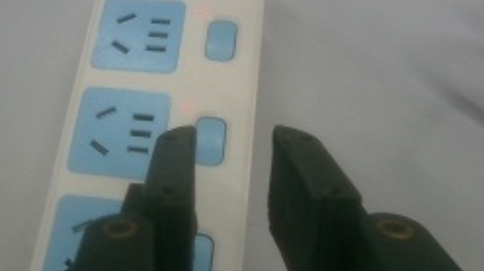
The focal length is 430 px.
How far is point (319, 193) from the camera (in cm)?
7.3
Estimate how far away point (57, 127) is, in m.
0.192
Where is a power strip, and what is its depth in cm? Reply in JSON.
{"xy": [166, 77], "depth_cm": 16.4}
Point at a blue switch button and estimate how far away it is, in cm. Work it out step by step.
Location: (209, 125)
Edge pixels: (210, 117), (210, 164)
Apparent size = 164 - 117 = 47 px
Real size ~ 1.8 cm
Distance from the camera = focal length * real size / apparent size = 430 * 1.8 / 47 = 16.5 cm
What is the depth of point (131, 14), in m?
0.176
